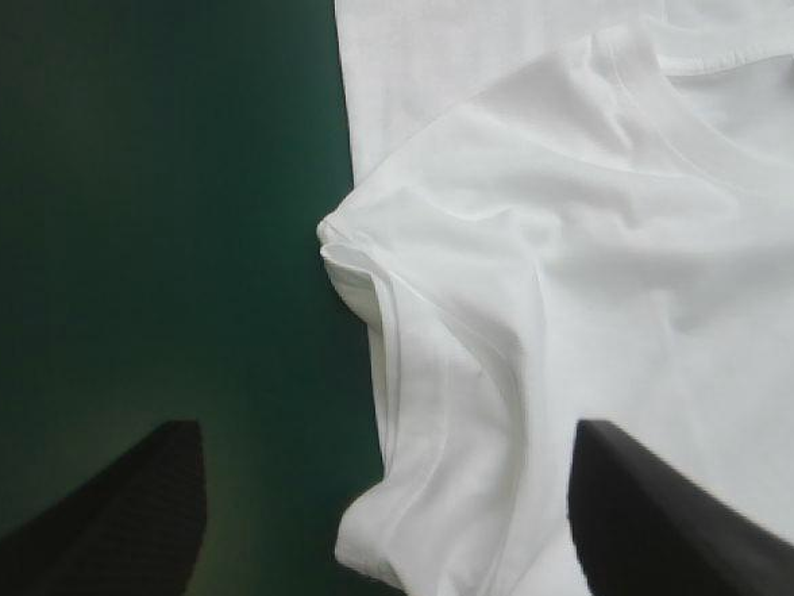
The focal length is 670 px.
Where is the folded sleeve at x=430, y=406 left-right relative to the gripper fingers, and how far? Report lengths in inches.
Answer:
Right: 0.8 inches.
